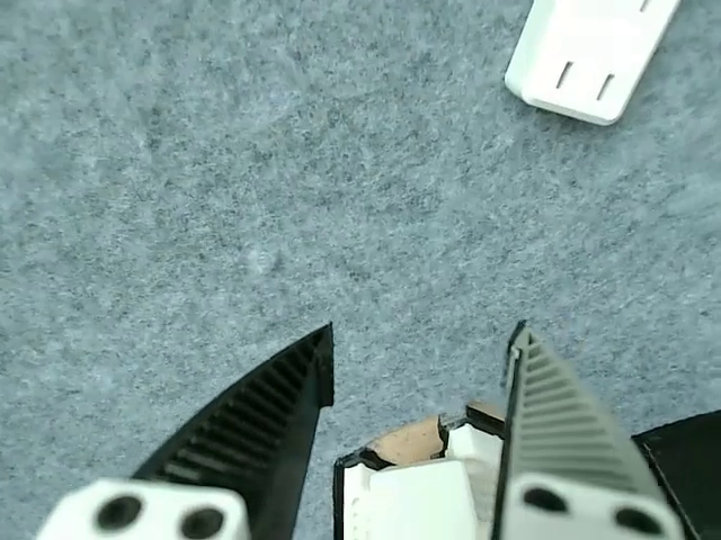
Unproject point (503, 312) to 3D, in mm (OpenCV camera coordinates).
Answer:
(55, 17, 197)

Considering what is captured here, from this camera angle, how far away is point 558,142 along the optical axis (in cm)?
16.1

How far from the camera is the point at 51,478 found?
0.819 feet

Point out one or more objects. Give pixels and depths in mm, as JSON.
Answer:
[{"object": "white outlet socket", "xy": [593, 50], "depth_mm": 128}]

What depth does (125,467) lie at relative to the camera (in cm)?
24.4

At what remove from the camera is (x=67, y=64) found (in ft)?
0.483

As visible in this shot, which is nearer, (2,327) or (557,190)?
(557,190)

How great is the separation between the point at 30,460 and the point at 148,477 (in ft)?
0.699

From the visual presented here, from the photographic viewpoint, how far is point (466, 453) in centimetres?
22.2

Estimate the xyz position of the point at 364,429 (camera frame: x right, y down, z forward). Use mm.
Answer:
(2, 73, 232)

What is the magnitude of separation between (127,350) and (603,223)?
187 millimetres

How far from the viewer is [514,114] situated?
0.156 m

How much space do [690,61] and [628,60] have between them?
0.034m

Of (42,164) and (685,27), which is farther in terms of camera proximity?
(42,164)

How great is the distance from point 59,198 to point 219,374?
0.090m

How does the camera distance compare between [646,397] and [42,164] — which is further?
[646,397]

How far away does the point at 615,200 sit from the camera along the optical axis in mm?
172

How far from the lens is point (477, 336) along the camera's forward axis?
0.667 ft
